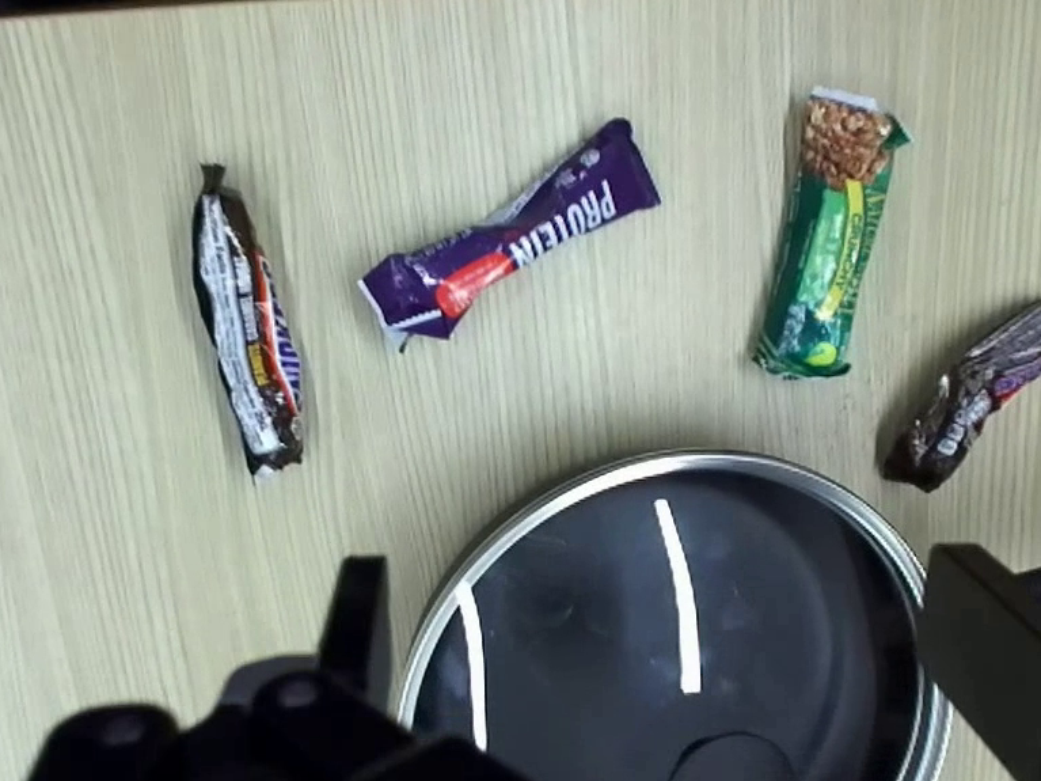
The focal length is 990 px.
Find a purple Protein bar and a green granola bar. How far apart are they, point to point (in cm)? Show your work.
Purple Protein bar: pixel (515, 232), depth ≈ 43.6 cm
Green granola bar: pixel (829, 237), depth ≈ 47.0 cm
Gap in the image plane ≈ 15.1 cm
Depth gap = 47.0 - 43.6 = 3.4 cm
Total distance = sqrt(gap in the image plane^2 + depth gap^2) = sqrt(15.1^2 + 3.4^2) = 15.5 cm
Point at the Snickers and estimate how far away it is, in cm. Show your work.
Position in the image: (251, 333)
Edges: (203, 187), (290, 464)
Size in the image = sqrt((290 - 203)^2 + (464 - 187)^2) = 290 px
Real size ≈ 12.4 cm
Distance = focal length * real size / size in the image = 990 * 12.4 / 290 = 42.3 cm
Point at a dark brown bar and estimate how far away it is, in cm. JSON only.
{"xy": [992, 393], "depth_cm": 51.7}
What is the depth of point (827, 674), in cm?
54.2
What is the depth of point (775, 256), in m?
0.493
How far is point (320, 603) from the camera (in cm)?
49.2
